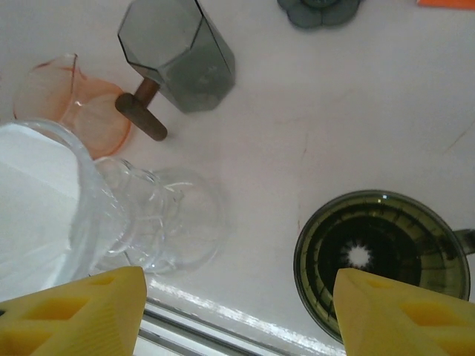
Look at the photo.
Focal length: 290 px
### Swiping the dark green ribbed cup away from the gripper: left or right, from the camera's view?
Right.

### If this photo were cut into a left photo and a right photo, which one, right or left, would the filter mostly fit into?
Left.

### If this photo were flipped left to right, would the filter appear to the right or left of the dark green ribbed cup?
Right.

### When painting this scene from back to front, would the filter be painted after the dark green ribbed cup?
Yes.

